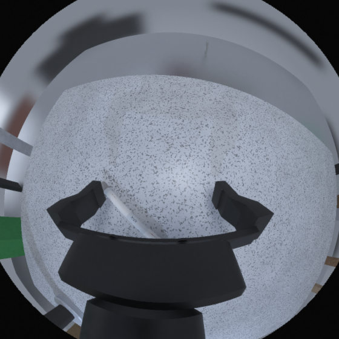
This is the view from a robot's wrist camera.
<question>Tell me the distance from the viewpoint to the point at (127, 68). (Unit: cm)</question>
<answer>around 128.2 centimeters</answer>
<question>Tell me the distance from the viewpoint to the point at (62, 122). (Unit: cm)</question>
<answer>around 17.1 centimeters</answer>
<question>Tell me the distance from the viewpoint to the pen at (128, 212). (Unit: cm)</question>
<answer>around 11.8 centimeters</answer>
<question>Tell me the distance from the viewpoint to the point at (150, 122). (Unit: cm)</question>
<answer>around 15.4 centimeters</answer>
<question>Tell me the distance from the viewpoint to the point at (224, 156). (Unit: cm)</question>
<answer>around 13.8 centimeters</answer>
